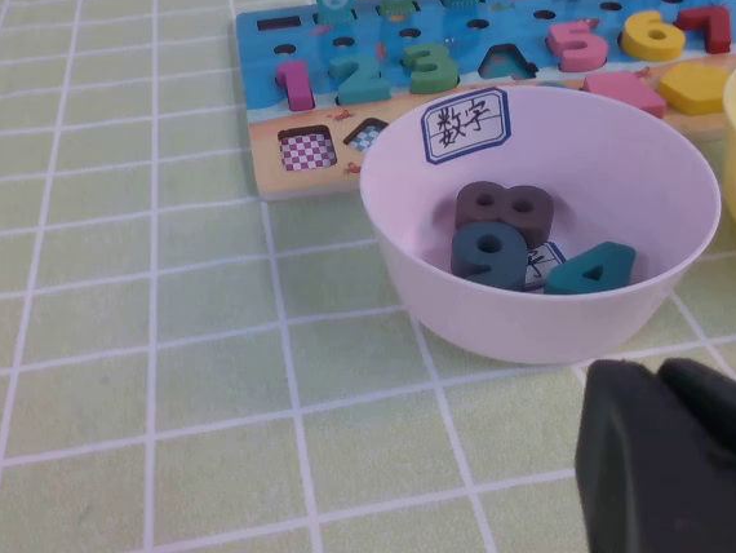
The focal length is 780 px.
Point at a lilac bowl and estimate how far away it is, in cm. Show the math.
Location: (544, 319)
Edges: (373, 224), (717, 224)
Size in the image = 717 − 373 = 344 px
True size ≈ 11.0 cm
Distance from the camera = focal length × true size / size in the image = 780 × 11.0 / 344 = 24.9 cm
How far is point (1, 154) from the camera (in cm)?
40.1
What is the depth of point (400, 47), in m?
0.445
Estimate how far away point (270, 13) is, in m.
0.491
